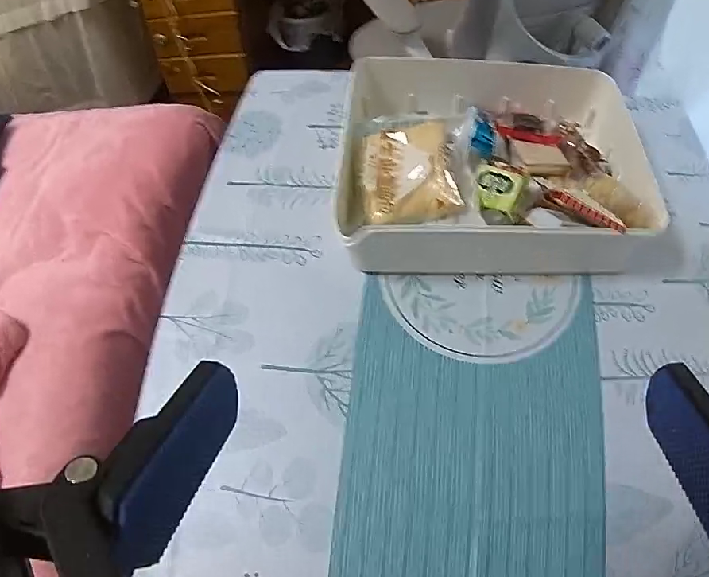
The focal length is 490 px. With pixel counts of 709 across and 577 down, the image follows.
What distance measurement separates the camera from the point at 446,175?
444mm

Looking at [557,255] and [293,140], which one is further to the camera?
[293,140]

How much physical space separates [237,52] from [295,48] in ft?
0.792

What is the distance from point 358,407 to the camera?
1.398 feet

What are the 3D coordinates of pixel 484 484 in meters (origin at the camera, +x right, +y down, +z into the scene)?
(0.103, 0.168, 0.381)

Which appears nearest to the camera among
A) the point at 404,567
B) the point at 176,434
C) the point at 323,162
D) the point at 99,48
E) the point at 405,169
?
the point at 176,434

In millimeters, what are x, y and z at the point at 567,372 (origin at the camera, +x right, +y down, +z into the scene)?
(194, 83, 419)

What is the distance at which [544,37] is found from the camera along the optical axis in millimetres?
726

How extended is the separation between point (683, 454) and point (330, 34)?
5.591 ft

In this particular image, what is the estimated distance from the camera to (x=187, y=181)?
0.803 meters

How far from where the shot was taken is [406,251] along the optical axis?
17.33 inches

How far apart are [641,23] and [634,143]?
1.680 feet

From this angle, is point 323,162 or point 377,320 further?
point 323,162

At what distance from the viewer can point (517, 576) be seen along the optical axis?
0.339 meters

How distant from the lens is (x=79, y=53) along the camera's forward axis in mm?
1270

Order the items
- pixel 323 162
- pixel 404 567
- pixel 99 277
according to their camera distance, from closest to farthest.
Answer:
pixel 404 567 < pixel 323 162 < pixel 99 277

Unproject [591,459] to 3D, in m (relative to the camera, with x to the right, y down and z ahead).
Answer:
(0.201, 0.158, 0.377)

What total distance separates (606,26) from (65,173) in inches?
41.30

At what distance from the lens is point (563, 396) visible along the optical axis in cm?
40.9

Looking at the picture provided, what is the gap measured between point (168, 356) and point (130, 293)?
27.7cm

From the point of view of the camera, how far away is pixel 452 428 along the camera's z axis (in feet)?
1.337

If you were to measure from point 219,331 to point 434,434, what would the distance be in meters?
0.226
